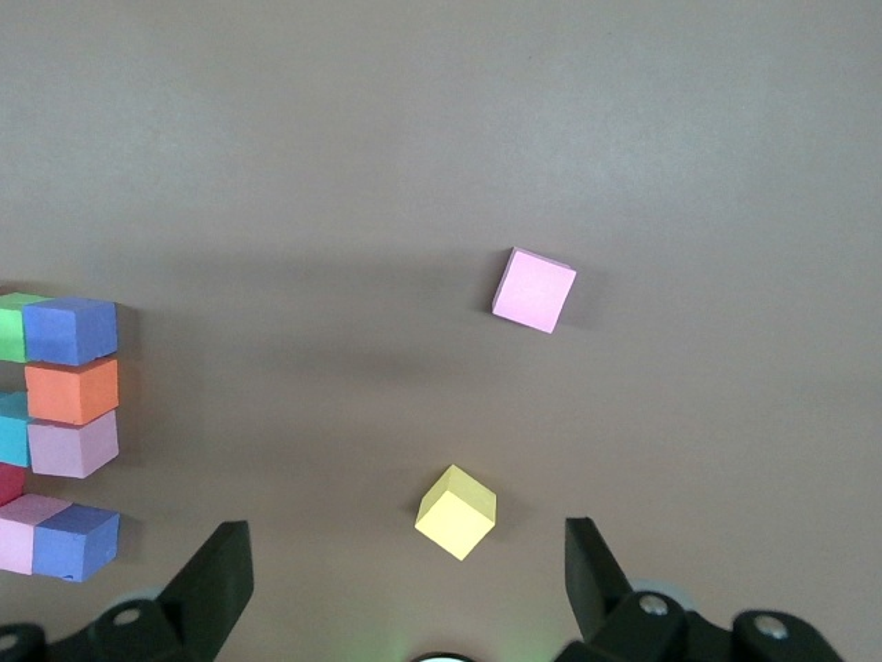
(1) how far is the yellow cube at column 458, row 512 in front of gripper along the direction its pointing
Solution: 0.374 metres.
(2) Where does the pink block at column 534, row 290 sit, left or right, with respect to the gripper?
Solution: Right.
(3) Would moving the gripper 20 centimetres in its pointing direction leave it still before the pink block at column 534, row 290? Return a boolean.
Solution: True
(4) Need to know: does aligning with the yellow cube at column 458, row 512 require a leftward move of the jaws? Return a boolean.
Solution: False
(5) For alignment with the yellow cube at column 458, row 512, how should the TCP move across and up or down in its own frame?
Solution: Right: 0.029 metres, then down: 0.171 metres.
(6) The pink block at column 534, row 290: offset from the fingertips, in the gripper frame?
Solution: Right: 0.096 metres, then up: 0.061 metres, then forward: 0.335 metres.
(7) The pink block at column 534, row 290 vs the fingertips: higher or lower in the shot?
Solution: Higher.
